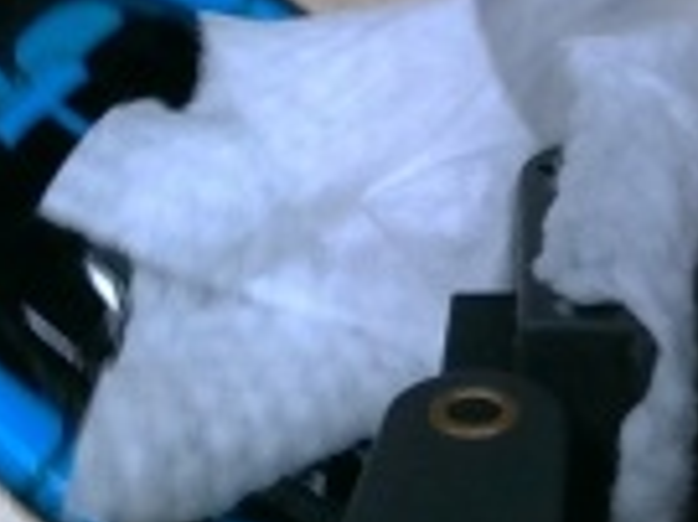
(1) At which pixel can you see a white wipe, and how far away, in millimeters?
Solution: 473,204, 92 mm
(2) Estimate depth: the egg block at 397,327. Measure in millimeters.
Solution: egg block not visible
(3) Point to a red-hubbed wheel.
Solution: not in this picture
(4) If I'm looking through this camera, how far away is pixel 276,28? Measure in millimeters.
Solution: about 124 mm
